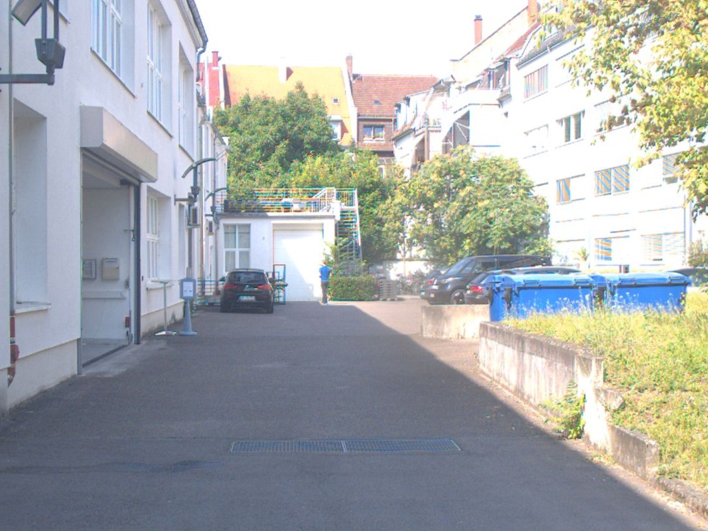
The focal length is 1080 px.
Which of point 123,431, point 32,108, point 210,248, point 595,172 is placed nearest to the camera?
point 123,431

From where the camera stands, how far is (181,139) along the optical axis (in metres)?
32.6

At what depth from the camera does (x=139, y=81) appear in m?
21.8

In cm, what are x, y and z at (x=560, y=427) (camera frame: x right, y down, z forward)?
(190, 143, 1008)

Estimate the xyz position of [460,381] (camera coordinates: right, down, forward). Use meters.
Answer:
(1.43, 1.49, 14.59)

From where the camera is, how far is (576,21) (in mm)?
11084

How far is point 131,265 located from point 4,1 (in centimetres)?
1121

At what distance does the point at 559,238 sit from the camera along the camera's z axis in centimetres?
5593

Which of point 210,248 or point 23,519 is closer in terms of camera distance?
point 23,519

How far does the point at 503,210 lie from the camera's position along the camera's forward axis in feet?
185

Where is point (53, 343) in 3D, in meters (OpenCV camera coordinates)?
(-3.87, 0.96, 13.69)

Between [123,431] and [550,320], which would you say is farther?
[550,320]

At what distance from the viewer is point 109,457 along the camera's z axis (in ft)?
29.5

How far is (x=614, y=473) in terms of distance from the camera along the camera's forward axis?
339 inches

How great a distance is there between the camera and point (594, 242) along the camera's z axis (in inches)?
2091

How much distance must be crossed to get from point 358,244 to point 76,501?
55004 millimetres

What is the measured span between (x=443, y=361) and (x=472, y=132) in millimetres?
49749

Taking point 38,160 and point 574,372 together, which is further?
point 38,160

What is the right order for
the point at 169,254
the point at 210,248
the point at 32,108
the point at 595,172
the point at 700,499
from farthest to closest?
the point at 595,172
the point at 210,248
the point at 169,254
the point at 32,108
the point at 700,499

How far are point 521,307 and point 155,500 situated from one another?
9297mm

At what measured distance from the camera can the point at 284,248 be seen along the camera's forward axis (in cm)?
5219

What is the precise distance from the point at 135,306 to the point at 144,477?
14.0 meters

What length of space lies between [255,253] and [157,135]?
2672cm
